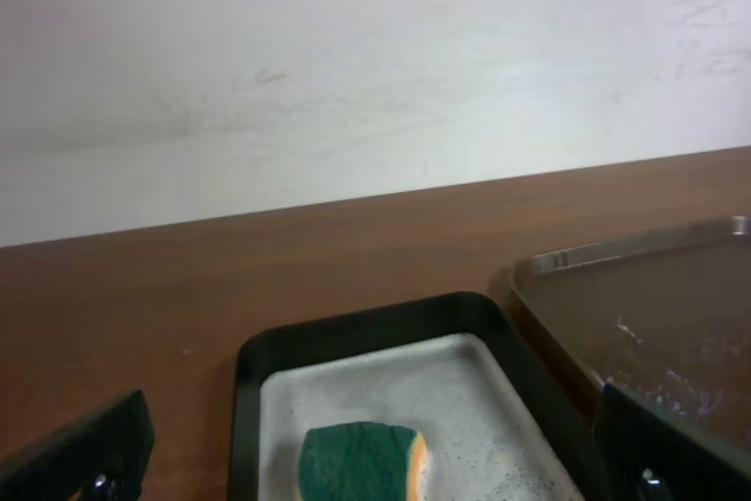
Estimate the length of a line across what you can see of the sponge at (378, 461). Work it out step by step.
Physical span ≈ 6.6 cm
Endpoints: (299, 461), (423, 461)
Apparent span = 423 - 299 = 124 px
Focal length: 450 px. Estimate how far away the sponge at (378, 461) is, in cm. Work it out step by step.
Distance = focal length · physical span / apparent span = 450 · 6.6 / 124 = 24.0 cm
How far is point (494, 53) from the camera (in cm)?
56.9
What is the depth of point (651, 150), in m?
0.665
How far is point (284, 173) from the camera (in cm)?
60.5
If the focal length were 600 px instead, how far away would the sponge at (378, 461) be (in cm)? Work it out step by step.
Distance = focal length · physical span / apparent span = 600 · 6.6 / 124 = 31.9 cm
